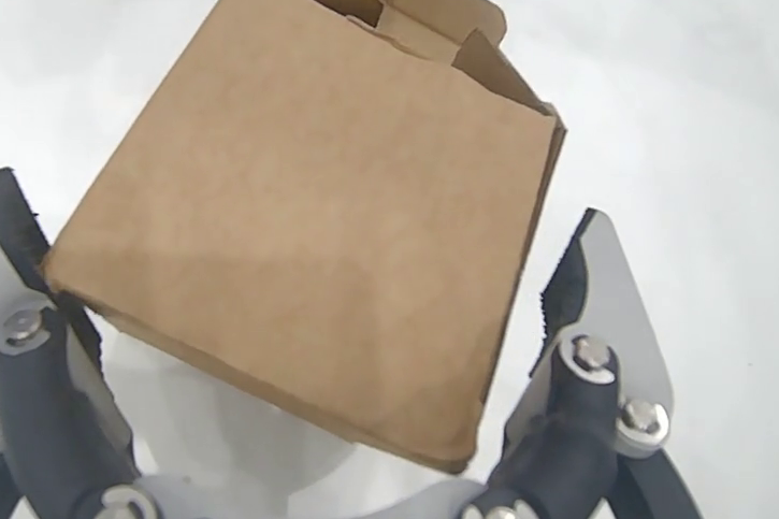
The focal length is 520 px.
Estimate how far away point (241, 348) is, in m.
0.083
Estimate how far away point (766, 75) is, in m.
0.259
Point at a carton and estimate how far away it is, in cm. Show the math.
Location: (313, 218)
Edge pixels: (156, 91), (521, 269)
Span in pixels = sqrt((521 - 156)^2 + (269 - 91)^2) = 406 px
Actual span: about 7.9 cm
Depth = focal length * actual span / span in pixels = 520 * 7.9 / 406 = 10.1 cm
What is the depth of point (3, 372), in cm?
7.5
